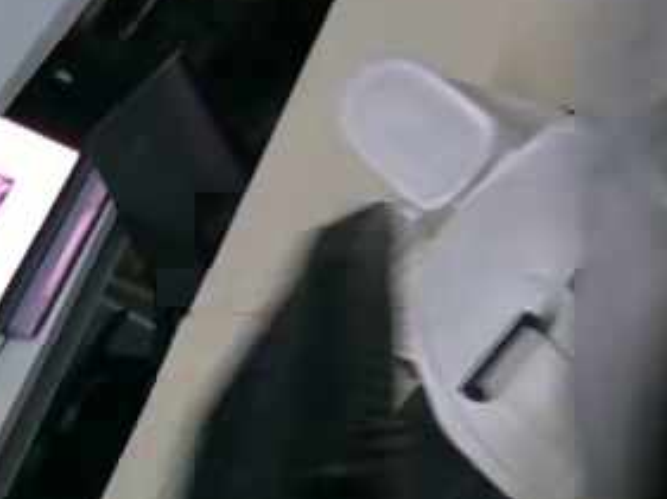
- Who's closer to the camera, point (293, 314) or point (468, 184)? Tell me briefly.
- Point (293, 314) is nearer.
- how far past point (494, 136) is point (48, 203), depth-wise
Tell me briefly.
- Close to 119.8 cm.
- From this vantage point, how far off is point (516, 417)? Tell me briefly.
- It's roughly 28.1 cm from the lens.
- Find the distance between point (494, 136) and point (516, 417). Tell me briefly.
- Best guess: 12.2 cm.
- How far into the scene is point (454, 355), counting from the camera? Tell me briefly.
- The camera is 28.4 cm from point (454, 355).
